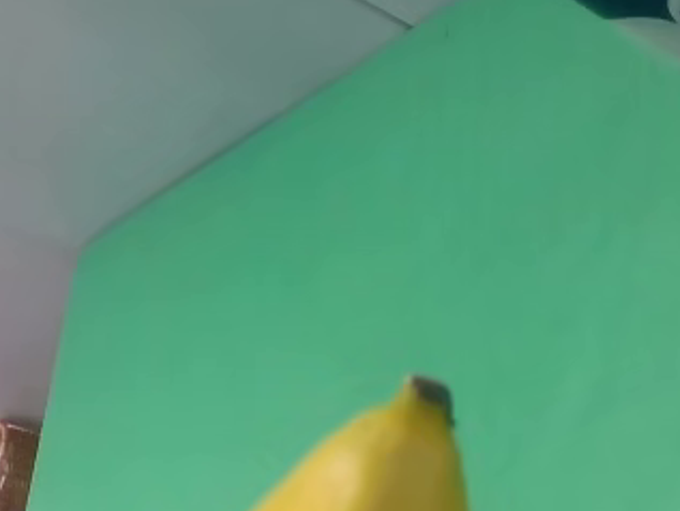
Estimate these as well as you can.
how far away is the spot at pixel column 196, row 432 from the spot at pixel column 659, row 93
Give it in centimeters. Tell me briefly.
About 32.5 cm.
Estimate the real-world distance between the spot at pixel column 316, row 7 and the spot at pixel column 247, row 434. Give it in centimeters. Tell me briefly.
About 22.1 cm, straight-line.
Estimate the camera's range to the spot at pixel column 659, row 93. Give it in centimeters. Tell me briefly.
Around 51.8 cm.
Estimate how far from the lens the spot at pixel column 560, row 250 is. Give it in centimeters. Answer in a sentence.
I'd estimate 52.8 cm.
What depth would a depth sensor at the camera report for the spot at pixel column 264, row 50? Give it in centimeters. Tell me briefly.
Roughly 70.0 cm.
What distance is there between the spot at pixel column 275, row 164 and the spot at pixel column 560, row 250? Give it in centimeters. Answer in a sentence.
That's roughly 26.1 cm.
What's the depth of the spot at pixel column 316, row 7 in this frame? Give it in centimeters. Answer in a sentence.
The spot at pixel column 316, row 7 sits about 66.4 cm away.
